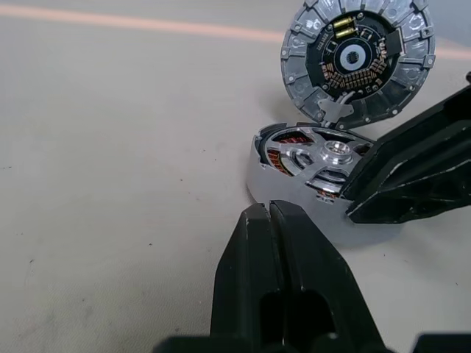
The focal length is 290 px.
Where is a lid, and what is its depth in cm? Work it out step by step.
Pixel: (358, 58)
Edges: (281, 64), (433, 64)
Apparent size = 433 − 281 = 152 px
Physical size ≈ 9.0 cm
Distance from the camera = focal length × physical size ÷ apparent size = 290 × 9.0 ÷ 152 = 17.2 cm
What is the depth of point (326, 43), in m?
0.181
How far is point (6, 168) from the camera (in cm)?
16.6
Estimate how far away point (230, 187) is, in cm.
18.1
